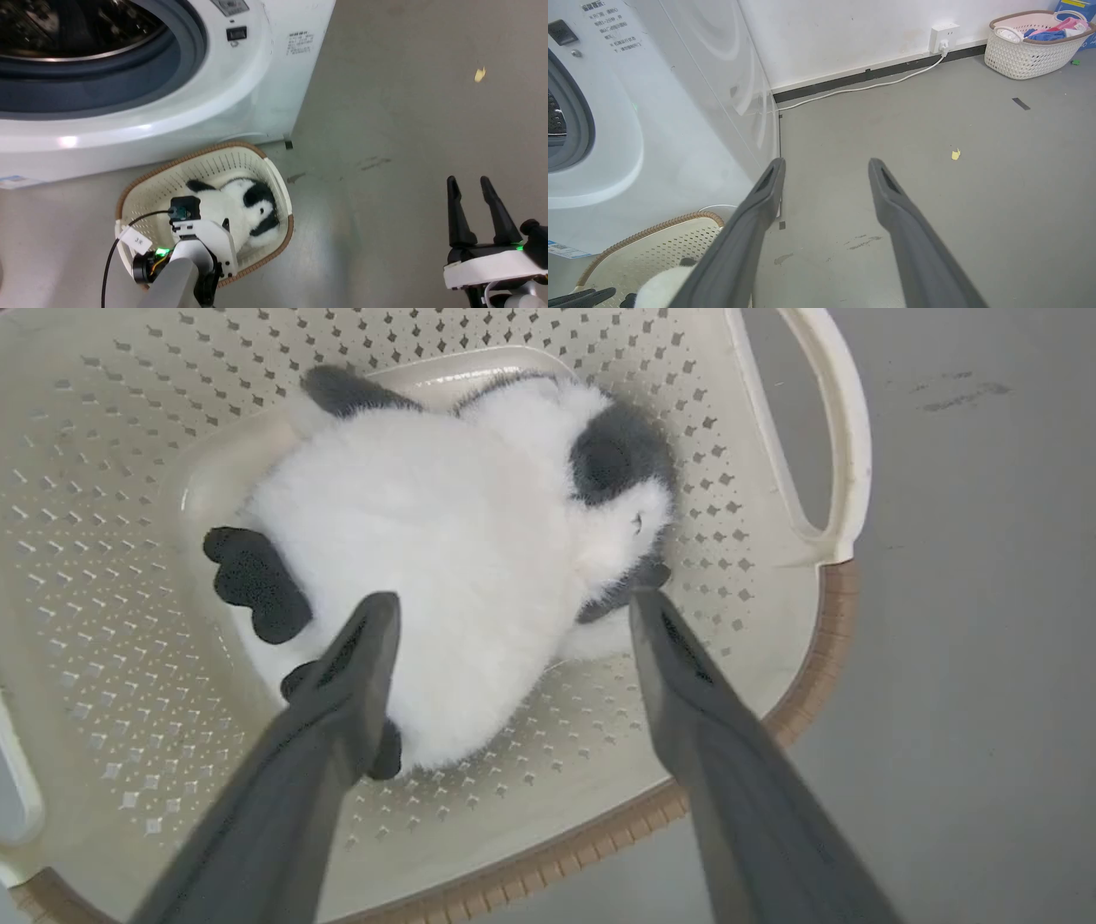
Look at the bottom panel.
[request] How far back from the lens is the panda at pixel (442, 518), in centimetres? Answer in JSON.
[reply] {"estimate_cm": 21.0}
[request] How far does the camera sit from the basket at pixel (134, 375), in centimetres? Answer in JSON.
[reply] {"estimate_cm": 22.0}
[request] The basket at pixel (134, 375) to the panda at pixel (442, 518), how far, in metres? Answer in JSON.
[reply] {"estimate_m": 0.145}
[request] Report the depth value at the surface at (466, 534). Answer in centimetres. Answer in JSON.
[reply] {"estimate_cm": 21.5}
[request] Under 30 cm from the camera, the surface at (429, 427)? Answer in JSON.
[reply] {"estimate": true}
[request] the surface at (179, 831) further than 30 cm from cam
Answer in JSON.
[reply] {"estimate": false}
